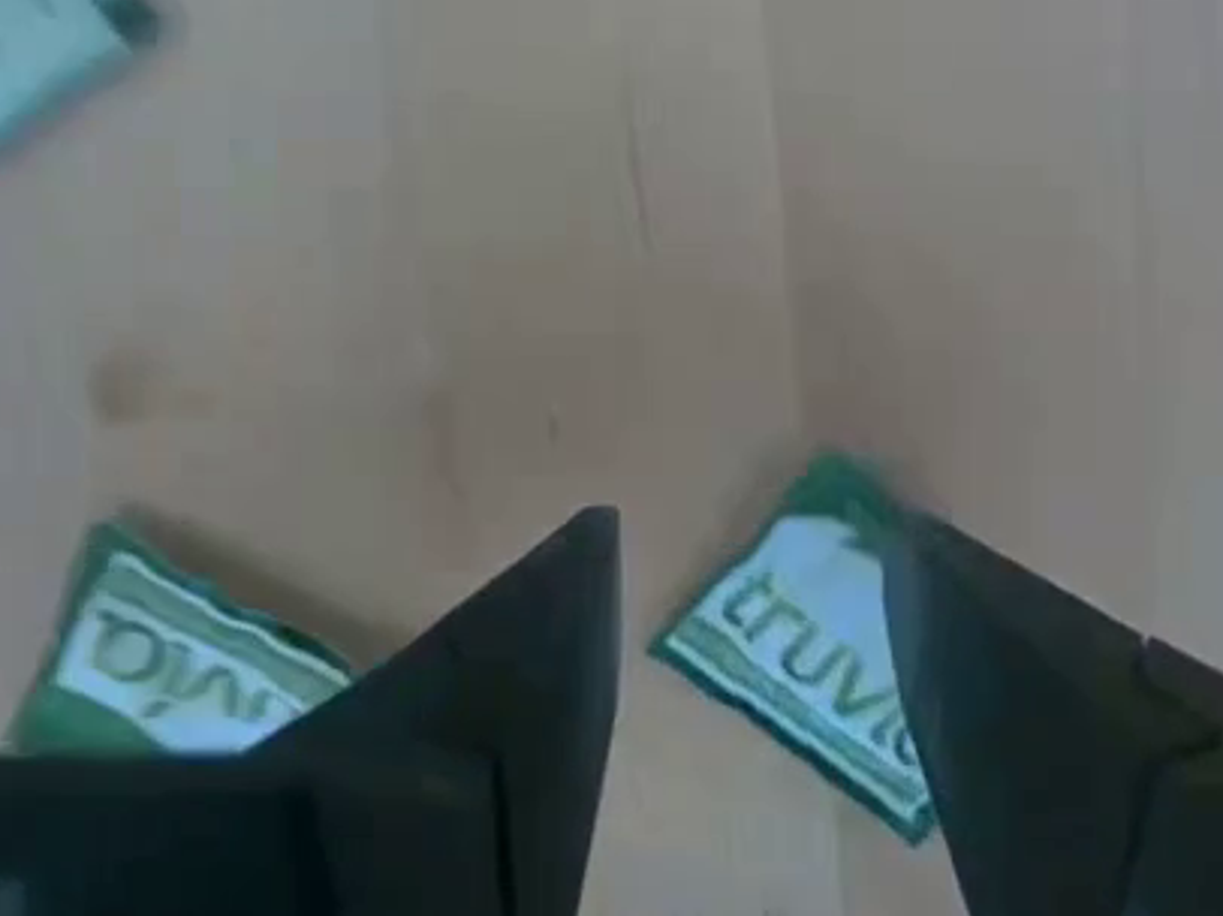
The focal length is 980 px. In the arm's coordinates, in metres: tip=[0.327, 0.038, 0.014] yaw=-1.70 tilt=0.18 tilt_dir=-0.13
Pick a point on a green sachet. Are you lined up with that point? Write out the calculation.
Green sachet: at (778, 637)
Where the gripper would land: (736, 489)
Error right in the image ≈ 0.006 m
Error up in the image ≈ -0.021 m
Image right, in the arm's axes = (cos(yaw), sin(yaw)) = (cos(-1.70), sin(-1.70)) = (-0.129, -0.992)
Image up, in the arm's axes = (-sin(yaw), cos(yaw)) = (0.992, -0.129)
Move = error right * image right + error up * image up = 0.006 * (-0.129, -0.992) + (-0.021) * (0.992, -0.129) = (-0.022, -0.003) m
New position = tip + move = (0.327, 0.038) + (-0.022, -0.003) = (0.305, 0.035) m
Distance to move = sqrt((-0.022)^2 + (-0.003)^2) = 0.022 m
Lined up (within 0.02 m)? 0.022 >= 0.02, so no
